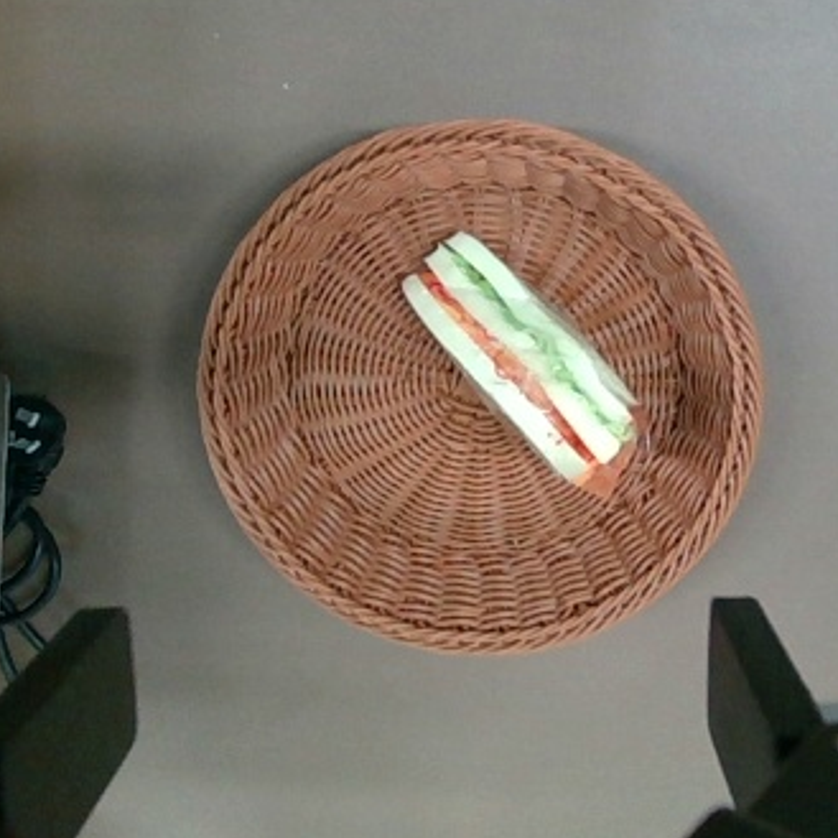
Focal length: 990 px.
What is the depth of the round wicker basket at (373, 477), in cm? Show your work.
Actual size ≈ 29.0 cm
Opposite edges: (199, 387), (760, 387)
Size in pixels = 760 − 199 = 561 px
Distance from the camera = focal length × actual size ÷ size in pixels = 990 × 29.0 ÷ 561 = 51.2 cm
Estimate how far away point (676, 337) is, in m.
0.549
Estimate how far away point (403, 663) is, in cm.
61.1
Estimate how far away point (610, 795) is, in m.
0.636
